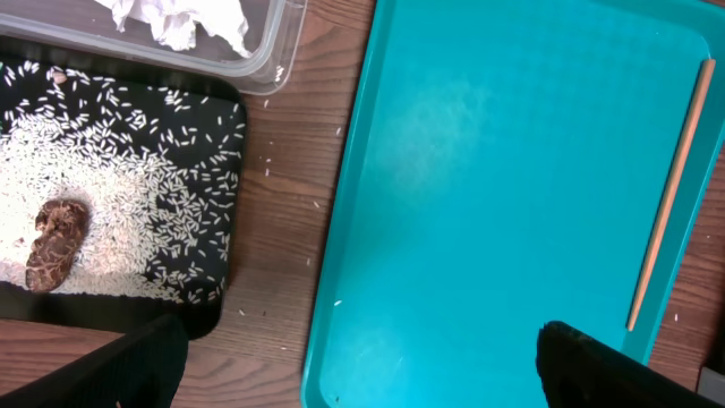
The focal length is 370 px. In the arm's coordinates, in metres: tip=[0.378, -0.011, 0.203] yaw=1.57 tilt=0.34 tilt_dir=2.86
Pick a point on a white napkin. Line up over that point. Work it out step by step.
White napkin: at (170, 30)
Where the gripper would land: (338, 215)
Gap right in the image ≈ -0.113 m
Gap up in the image ≈ 0.130 m
Image right, in the arm's axes = (cos(yaw), sin(yaw)) = (cos(1.57), sin(1.57)) = (0.001, 1.000)
Image up, in the arm's axes = (-sin(yaw), cos(yaw)) = (-1.000, 0.001)
Move = gap right × image right + gap up × image up = -0.113 × (0.001, 1.000) + 0.130 × (-1.000, 0.001) = (-0.130, -0.113) m
Target = tip + move = (0.378, -0.011) + (-0.130, -0.113) = (0.248, -0.124) m
Length of the move = √((-0.130)² + (-0.113)²) = 0.172 m
Lined up before moving (within 0.02 m)? 0.172 ≥ 0.02, so no
